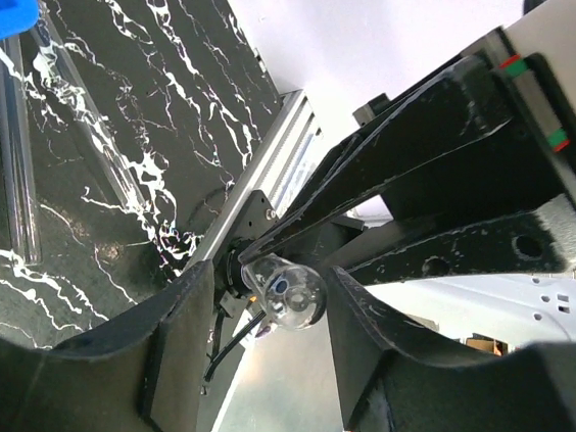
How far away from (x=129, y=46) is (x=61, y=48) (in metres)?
0.065

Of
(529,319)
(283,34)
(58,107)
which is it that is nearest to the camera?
(58,107)

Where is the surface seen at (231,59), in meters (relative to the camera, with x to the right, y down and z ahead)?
(-0.068, -0.186, 0.474)

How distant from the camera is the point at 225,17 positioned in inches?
18.49

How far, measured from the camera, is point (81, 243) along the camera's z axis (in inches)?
11.78

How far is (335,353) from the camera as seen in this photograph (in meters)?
0.126

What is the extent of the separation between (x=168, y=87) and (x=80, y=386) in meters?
0.381

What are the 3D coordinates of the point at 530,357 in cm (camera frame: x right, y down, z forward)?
(2.4, 1.4, 3.9)

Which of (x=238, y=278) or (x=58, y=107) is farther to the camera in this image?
(x=238, y=278)

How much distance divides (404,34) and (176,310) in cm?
52.6

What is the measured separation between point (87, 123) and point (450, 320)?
341mm

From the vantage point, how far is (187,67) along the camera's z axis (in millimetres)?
410

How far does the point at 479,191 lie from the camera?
139 mm

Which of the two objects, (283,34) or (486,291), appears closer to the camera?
(486,291)

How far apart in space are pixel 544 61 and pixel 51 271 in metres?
0.304

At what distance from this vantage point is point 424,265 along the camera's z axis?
0.147 meters

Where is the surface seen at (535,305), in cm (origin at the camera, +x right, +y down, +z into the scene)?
(20.1, 7.3, 32.5)

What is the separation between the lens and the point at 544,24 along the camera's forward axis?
110mm

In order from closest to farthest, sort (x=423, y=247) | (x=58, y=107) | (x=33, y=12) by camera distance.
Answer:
(x=423, y=247)
(x=33, y=12)
(x=58, y=107)

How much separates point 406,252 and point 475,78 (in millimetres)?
64

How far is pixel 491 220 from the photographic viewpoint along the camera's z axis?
124mm

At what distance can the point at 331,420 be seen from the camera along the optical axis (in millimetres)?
630

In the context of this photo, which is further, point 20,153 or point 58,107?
point 58,107
